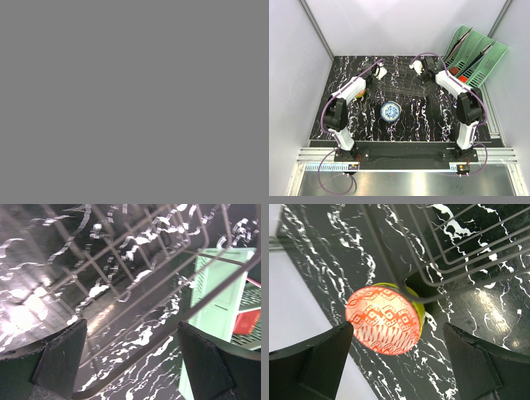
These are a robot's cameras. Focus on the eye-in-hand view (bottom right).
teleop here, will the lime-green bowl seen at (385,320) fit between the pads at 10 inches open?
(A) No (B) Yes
(B)
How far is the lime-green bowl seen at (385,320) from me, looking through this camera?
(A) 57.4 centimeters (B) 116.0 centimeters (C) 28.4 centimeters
(C)
